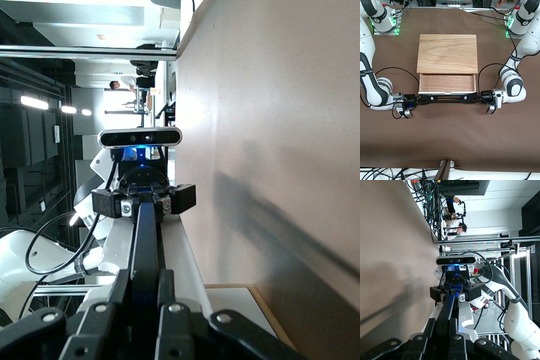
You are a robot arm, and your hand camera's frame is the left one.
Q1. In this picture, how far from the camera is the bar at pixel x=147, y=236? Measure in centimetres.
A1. Maybe 18.6 centimetres.

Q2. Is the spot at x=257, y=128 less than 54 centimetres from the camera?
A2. yes

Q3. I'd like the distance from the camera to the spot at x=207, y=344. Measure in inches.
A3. The spot at x=207, y=344 sits about 4.2 inches away.

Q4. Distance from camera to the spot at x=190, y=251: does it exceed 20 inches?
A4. no

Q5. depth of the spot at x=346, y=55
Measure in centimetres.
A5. Maybe 22.5 centimetres.

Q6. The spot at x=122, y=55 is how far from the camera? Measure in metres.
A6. About 1.246 metres.

